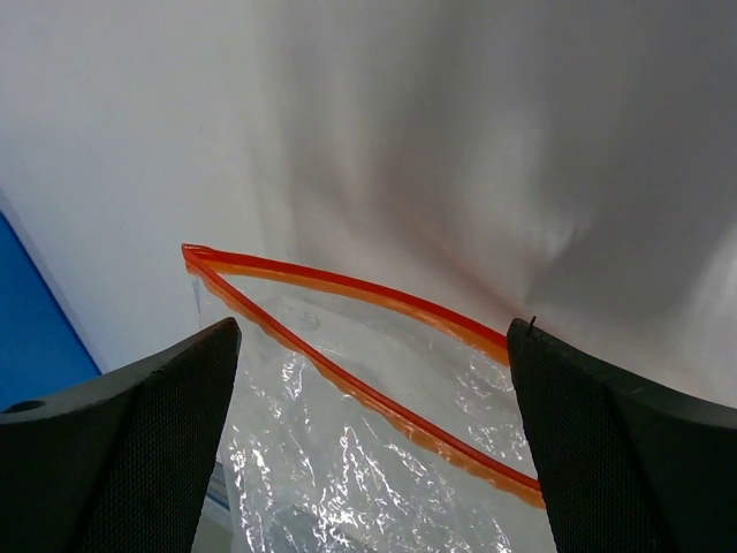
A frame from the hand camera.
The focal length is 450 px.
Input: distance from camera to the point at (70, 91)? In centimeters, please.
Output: 27.2
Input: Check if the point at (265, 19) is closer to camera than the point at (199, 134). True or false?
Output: true
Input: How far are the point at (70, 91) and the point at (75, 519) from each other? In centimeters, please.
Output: 27.9
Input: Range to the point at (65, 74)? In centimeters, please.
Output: 26.7
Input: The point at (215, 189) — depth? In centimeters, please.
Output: 24.5
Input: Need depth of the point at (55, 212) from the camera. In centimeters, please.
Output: 36.1
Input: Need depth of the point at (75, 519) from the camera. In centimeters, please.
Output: 7.2
